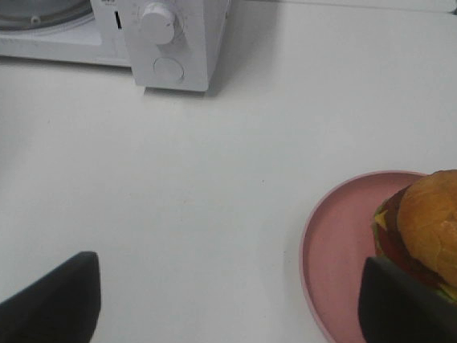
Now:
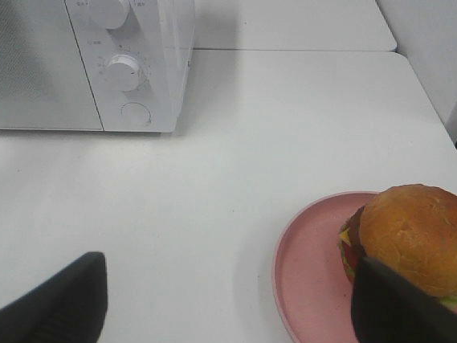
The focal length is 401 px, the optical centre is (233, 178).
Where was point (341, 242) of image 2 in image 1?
[376, 225]
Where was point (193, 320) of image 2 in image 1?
[215, 290]
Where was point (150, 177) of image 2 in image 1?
[180, 137]
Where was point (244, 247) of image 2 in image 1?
[272, 220]
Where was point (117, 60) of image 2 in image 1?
[153, 9]
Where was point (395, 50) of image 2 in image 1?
[455, 11]
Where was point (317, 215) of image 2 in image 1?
[352, 193]
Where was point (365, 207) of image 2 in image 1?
[406, 191]
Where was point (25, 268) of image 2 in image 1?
[52, 221]
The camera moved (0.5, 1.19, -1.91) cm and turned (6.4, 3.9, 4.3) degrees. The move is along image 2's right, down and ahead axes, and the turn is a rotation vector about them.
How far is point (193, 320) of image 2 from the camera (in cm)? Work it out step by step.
Match in image 1: (215, 290)
Lens distortion: small
Without the rotation = (215, 290) rotated by (-6.4, -3.9, -4.3) degrees = (197, 343)
Parallax in y = 343 - 320 = 23 px
Pixels from centre = 343 - 178 = 165 px
Depth = (focal length × move down - pixels from centre × move ahead) / parallax = (401 × 1.19 - 165 × (-1.91)) / 23 = (477.19 - (-315.15)) / 23 = 792.34 / 23 = 34.4 cm
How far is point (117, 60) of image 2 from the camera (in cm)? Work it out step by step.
Match in image 1: (153, 9)
Lens distortion: small
Without the rotation = (153, 9) rotated by (-6.4, -3.9, -4.3) degrees = (117, 64)
Parallax in y = 64 - 60 = 4 px, too small to triangulate
Estimated depth ≈ 43.3 cm
